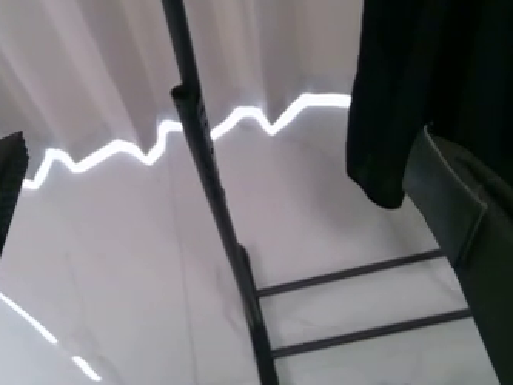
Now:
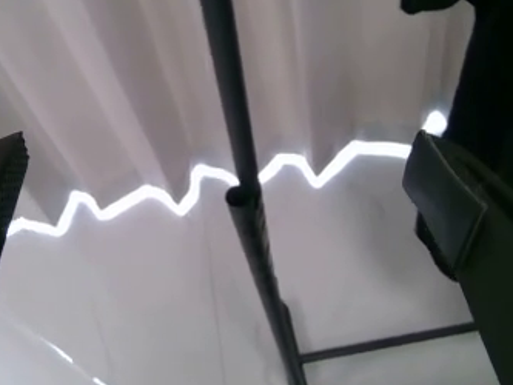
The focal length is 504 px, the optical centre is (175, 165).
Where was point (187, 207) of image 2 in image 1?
[153, 158]
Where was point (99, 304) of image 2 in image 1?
[73, 252]
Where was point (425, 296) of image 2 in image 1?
[369, 235]
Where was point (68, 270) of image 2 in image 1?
[44, 223]
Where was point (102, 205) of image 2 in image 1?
[76, 159]
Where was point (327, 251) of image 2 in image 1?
[282, 200]
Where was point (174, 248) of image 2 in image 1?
[143, 201]
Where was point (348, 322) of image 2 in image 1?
[300, 260]
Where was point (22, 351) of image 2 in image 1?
[0, 297]
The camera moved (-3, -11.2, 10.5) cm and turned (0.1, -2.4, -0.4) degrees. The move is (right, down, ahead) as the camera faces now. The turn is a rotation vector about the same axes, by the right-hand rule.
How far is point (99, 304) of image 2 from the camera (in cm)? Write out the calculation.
Match in image 1: (73, 252)
Lens distortion: small
Without the rotation = (73, 252) rotated by (-0.1, 2.4, 0.4) degrees = (94, 252)
Parallax in y = 252 - 304 = -52 px
Pixels from centre = 252 - 165 = 87 px
Depth = (focal length · move down - pixels from centre · move ahead) / parallax = (504 · (-11.2) - 87 · 10.5) / (-52) = (-5644.8 - 913.5) / (-52) = -6558.3 / (-52) = 126.1 cm
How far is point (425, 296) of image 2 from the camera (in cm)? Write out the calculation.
Match in image 1: (369, 235)
Lens distortion: small
Without the rotation = (369, 235) rotated by (-0.1, 2.4, 0.4) degrees = (393, 239)
Parallax in y = 239 - 296 = -57 px
Pixels from centre = 239 - 165 = 74 px
Depth = (focal length · move down - pixels from centre · move ahead) / parallax = (504 · (-11.2) - 74 · 10.5) / (-57) = (-5644.8 - 777) / (-57) = -6421.8 / (-57) = 112.7 cm
